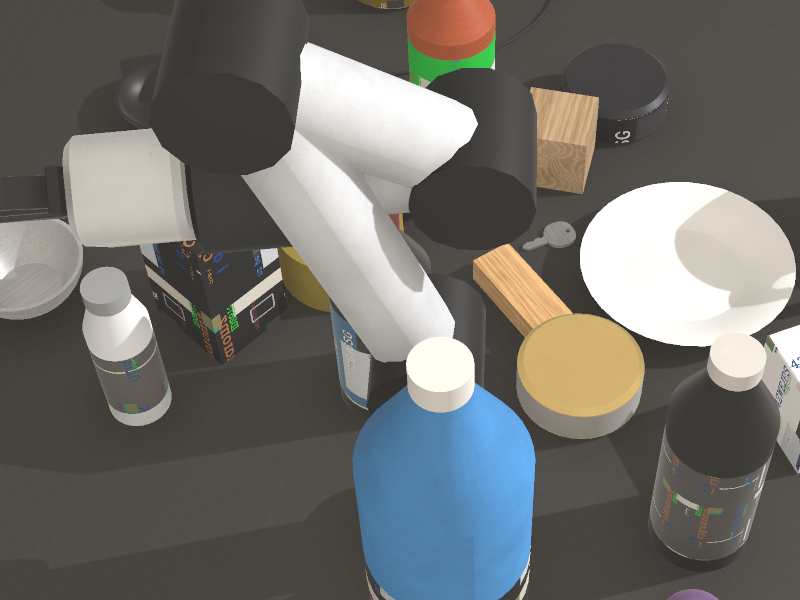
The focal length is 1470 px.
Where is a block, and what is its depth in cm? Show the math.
Pixel: (564, 138)
Endpoints: (556, 189), (564, 92)
Apparent size = √((564 − 556)² + (189 − 92)²) = 97 px
Actual size ≈ 7.3 cm
Depth = focal length × actual size ÷ apparent size = 1470 × 7.3 ÷ 97 = 110.6 cm
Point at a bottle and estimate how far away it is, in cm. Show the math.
Pixel: (123, 348)
Endpoints: (91, 356), (154, 335)
Apparent size = √((154 − 91)² + (356 − 335)²) = 66 px
Actual size ≈ 4.3 cm
Depth = focal length × actual size ÷ apparent size = 1470 × 4.3 ÷ 66 = 95.8 cm
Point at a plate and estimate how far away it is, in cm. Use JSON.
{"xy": [687, 263], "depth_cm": 106.8}
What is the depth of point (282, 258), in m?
1.046
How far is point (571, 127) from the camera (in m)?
1.090
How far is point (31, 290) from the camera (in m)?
1.078
